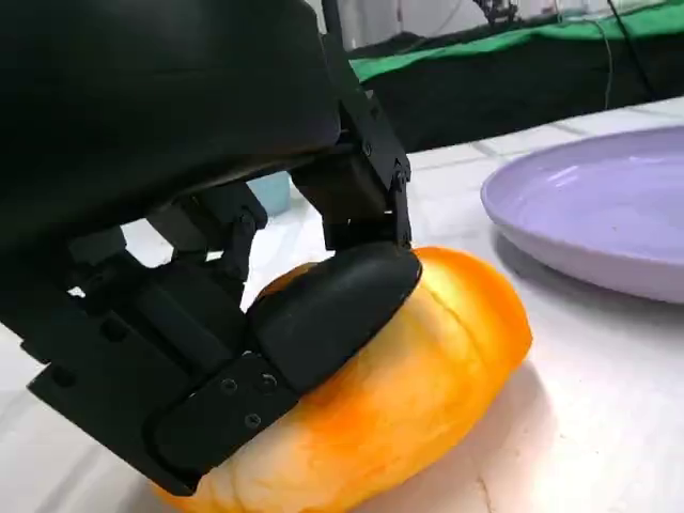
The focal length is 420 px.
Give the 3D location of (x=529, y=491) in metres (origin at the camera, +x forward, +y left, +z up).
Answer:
(0.104, -0.045, -0.058)

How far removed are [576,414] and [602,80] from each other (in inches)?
29.63

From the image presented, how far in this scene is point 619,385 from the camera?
12.8 cm

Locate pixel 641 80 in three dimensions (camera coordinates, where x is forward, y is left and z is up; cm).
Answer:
(68.5, -48.4, 29.4)

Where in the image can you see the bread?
[438,364]

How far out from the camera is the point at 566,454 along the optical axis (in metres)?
0.110

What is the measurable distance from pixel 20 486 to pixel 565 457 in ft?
0.577

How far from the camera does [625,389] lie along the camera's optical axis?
126 mm

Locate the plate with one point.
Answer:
(599,204)

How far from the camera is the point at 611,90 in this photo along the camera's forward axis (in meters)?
0.696

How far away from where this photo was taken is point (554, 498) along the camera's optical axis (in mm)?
100

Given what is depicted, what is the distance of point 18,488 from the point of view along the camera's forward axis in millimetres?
143

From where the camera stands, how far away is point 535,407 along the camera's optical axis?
12.7 centimetres

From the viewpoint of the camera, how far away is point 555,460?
11.0 centimetres
